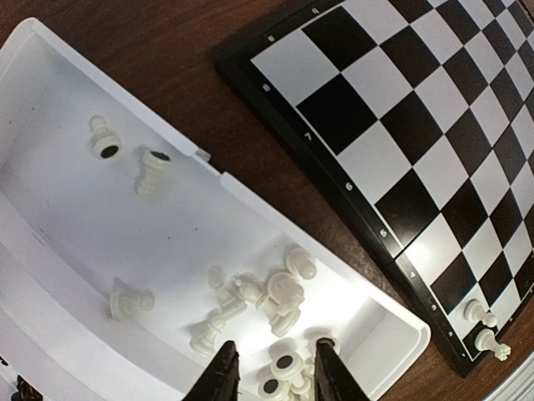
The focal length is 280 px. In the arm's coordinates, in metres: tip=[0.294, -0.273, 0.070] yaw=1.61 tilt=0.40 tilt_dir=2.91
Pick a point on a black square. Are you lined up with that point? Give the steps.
Black square: at (336, 110)
Going straight down, the gripper lands at: (267, 307)
Error right in the image ~ 0.034 m
Error up in the image ~ 0.100 m
Image right, in the arm's axes = (cos(yaw), sin(yaw)) = (cos(1.61), sin(1.61)) = (-0.039, 0.999)
Image up, in the arm's axes = (-sin(yaw), cos(yaw)) = (-0.999, -0.039)
Move = error right * image right + error up * image up = 0.034 * (-0.039, 0.999) + 0.100 * (-0.999, -0.039) = (-0.101, 0.030) m
Target = tip + move = (0.294, -0.273) + (-0.101, 0.030) = (0.193, -0.243) m
Length of the move = sqrt((-0.101)**2 + 0.030**2) = 0.105 m
Lined up (within 0.02 m)? 0.105 >= 0.02, so no
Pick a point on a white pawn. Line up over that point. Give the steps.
White pawn: at (476, 313)
Going straight down, the gripper lands at: (267, 307)
Error right in the image ~ 0.137 m
Error up in the image ~ -0.018 m
Image right, in the arm's axes = (cos(yaw), sin(yaw)) = (cos(1.61), sin(1.61)) = (-0.039, 0.999)
Image up, in the arm's axes = (-sin(yaw), cos(yaw)) = (-0.999, -0.039)
Move = error right * image right + error up * image up = 0.137 * (-0.039, 0.999) + (-0.018) * (-0.999, -0.039) = (0.013, 0.138) m
Target = tip + move = (0.294, -0.273) + (0.013, 0.138) = (0.307, -0.135) m
Length of the move = sqrt(0.013**2 + 0.138**2) = 0.139 m
Already lined up (within 0.02 m)? 0.139 >= 0.02, so no
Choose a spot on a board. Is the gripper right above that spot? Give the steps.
Board: at (399, 100)
Going straight down, the gripper lands at: (267, 307)
Error right in the image ~ 0.070 m
Error up in the image ~ 0.110 m
Image right, in the arm's axes = (cos(yaw), sin(yaw)) = (cos(1.61), sin(1.61)) = (-0.039, 0.999)
Image up, in the arm's axes = (-sin(yaw), cos(yaw)) = (-0.999, -0.039)
Move = error right * image right + error up * image up = 0.070 * (-0.039, 0.999) + 0.110 * (-0.999, -0.039) = (-0.113, 0.066) m
Target = tip + move = (0.294, -0.273) + (-0.113, 0.066) = (0.181, -0.207) m
Length of the move = sqrt((-0.113)**2 + 0.066**2) = 0.131 m
Lined up (within 0.02 m)? 0.131 >= 0.02, so no
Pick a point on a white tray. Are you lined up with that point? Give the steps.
White tray: at (78, 230)
Going straight down, the gripper lands at: (267, 307)
Error right in the image ~ -0.110 m
Error up in the image ~ 0.038 m
Image right, in the arm's axes = (cos(yaw), sin(yaw)) = (cos(1.61), sin(1.61)) = (-0.039, 0.999)
Image up, in the arm's axes = (-sin(yaw), cos(yaw)) = (-0.999, -0.039)
Move = error right * image right + error up * image up = -0.110 * (-0.039, 0.999) + 0.038 * (-0.999, -0.039) = (-0.034, -0.111) m
Target = tip + move = (0.294, -0.273) + (-0.034, -0.111) = (0.260, -0.384) m
Length of the move = sqrt((-0.034)**2 + (-0.111)**2) = 0.116 m
Lined up (within 0.02 m)? 0.116 >= 0.02, so no
